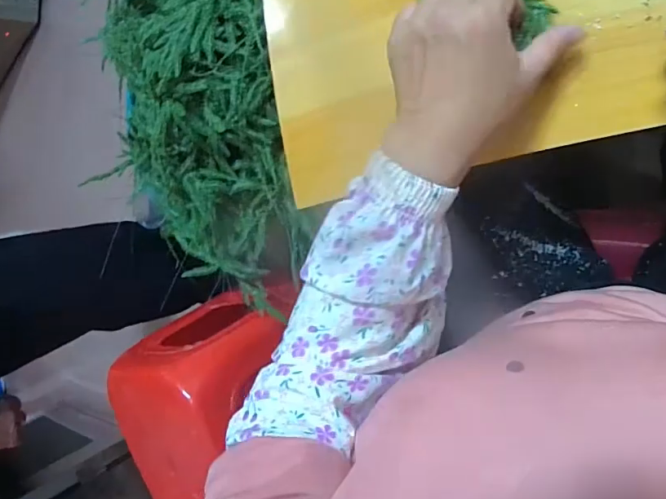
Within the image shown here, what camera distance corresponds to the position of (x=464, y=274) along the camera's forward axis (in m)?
0.398

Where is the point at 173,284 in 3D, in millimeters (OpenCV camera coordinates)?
(-276, 59, 830)

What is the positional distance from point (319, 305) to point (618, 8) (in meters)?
0.273

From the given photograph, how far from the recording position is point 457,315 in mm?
399

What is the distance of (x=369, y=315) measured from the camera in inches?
11.99

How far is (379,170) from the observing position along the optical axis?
0.285 meters

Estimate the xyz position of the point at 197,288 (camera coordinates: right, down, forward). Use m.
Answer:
(-0.236, 0.065, 0.841)

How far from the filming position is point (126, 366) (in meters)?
0.719

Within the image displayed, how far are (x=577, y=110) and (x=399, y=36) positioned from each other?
126 mm

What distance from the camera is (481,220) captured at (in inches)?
15.82

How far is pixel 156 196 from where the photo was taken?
2.365 ft

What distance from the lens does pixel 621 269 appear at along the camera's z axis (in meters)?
0.434

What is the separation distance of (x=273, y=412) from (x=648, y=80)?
1.029 feet

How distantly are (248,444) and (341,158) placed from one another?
0.740 ft

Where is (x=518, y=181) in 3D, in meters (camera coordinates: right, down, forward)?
(0.156, -0.058, 0.405)

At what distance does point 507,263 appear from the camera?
15.84 inches
